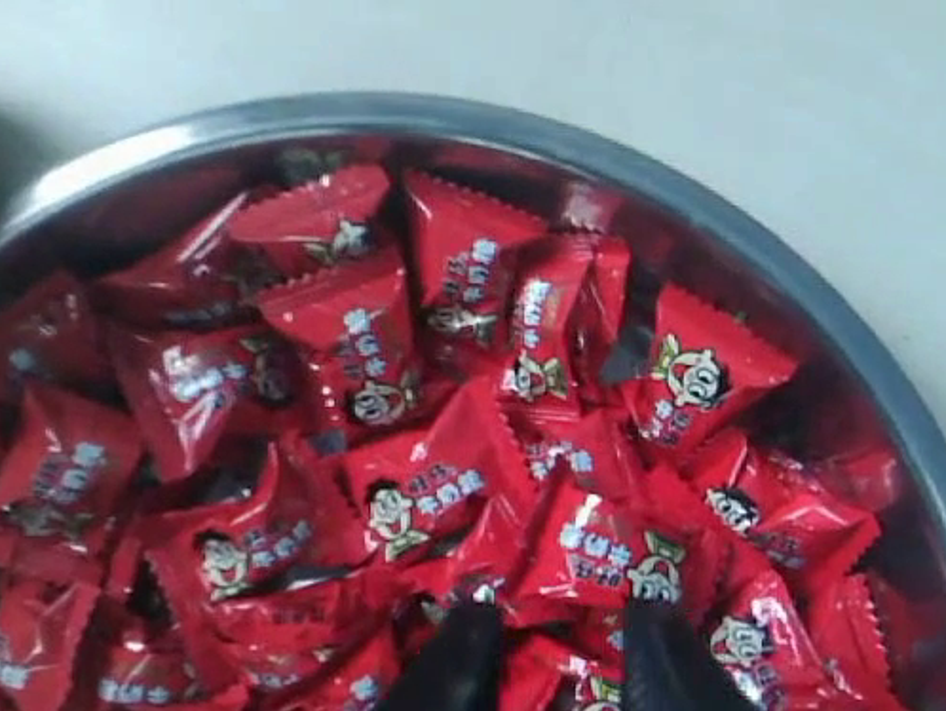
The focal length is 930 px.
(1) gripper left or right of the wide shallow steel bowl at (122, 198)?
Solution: right
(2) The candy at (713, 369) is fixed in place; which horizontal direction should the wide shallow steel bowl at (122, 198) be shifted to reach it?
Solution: right
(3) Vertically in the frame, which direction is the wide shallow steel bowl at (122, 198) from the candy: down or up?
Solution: up
